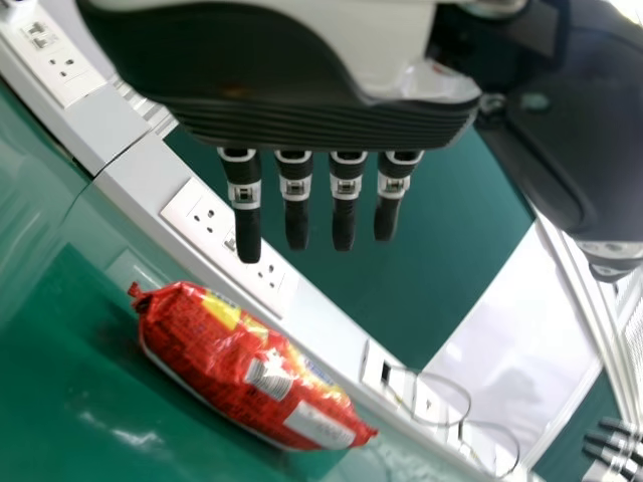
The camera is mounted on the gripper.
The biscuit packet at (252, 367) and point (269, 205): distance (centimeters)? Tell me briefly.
roughly 40.3 centimeters
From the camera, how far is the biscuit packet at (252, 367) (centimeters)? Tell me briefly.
Close to 22.7 centimeters.
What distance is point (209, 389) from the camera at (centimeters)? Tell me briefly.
Depth: 21.8 centimeters.
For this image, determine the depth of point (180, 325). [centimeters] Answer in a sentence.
That's 21.6 centimeters.
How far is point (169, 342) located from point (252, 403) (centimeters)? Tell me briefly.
6.3 centimeters
